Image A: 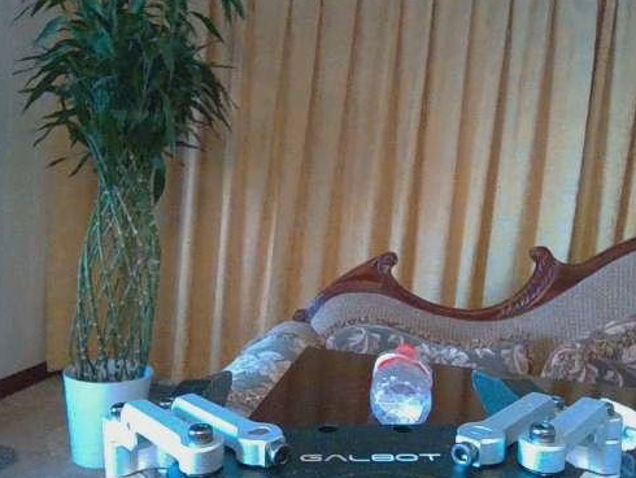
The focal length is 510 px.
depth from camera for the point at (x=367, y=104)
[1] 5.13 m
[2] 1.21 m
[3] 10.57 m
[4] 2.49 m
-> 4
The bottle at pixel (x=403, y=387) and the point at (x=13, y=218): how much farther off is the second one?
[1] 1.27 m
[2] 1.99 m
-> 2
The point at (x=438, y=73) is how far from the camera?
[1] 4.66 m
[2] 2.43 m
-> 2
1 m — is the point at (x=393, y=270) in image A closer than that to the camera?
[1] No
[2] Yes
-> 1
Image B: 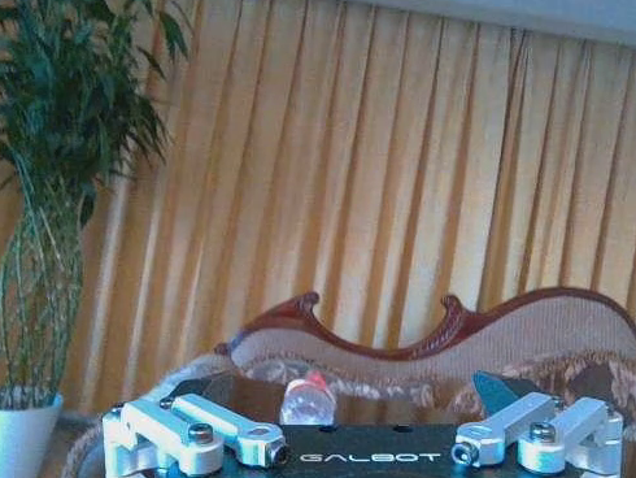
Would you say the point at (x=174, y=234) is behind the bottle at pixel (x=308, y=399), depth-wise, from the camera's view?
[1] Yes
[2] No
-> 1
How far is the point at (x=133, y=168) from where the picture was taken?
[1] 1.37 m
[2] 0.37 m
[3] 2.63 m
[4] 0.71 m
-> 3
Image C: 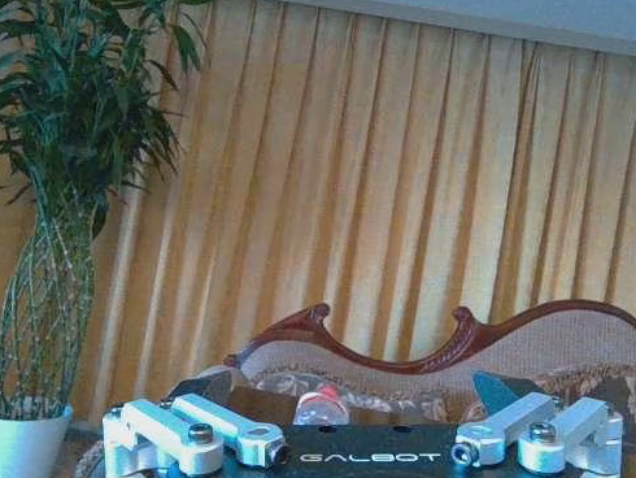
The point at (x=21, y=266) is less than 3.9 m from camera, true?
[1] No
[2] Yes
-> 2
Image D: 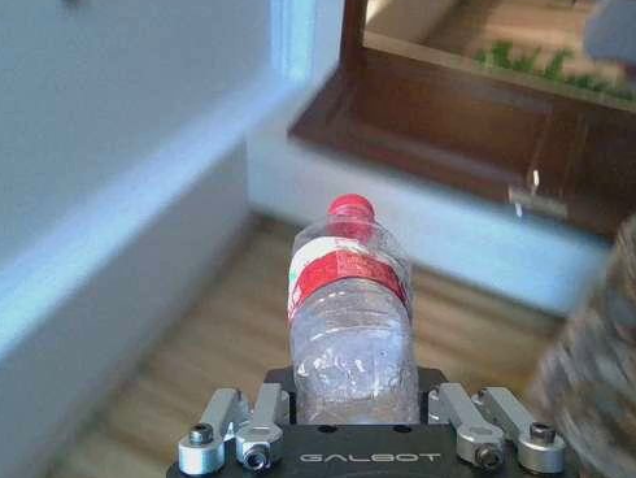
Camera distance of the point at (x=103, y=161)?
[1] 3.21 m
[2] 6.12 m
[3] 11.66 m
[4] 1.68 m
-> 4
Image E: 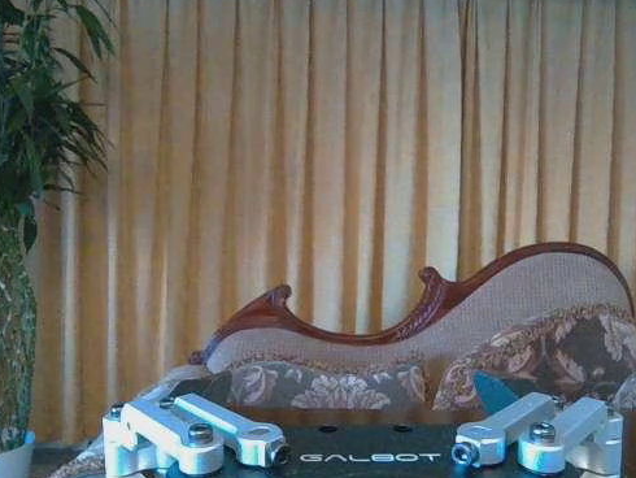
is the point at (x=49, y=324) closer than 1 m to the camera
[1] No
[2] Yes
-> 1
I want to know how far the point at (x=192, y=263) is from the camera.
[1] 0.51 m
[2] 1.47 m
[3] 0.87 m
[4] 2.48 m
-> 4
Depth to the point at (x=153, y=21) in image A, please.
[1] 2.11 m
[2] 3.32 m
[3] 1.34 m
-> 1
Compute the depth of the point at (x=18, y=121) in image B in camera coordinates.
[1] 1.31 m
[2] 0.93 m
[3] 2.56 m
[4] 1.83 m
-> 4
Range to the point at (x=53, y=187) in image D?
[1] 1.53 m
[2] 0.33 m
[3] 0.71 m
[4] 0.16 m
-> 1
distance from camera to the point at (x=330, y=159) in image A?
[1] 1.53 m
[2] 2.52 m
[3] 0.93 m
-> 2
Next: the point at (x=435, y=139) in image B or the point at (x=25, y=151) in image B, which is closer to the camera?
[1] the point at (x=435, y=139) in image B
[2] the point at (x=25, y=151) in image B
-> 2
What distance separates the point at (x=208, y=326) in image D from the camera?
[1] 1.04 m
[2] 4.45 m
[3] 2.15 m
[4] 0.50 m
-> 3
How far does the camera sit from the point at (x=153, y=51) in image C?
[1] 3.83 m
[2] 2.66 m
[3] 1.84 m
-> 2
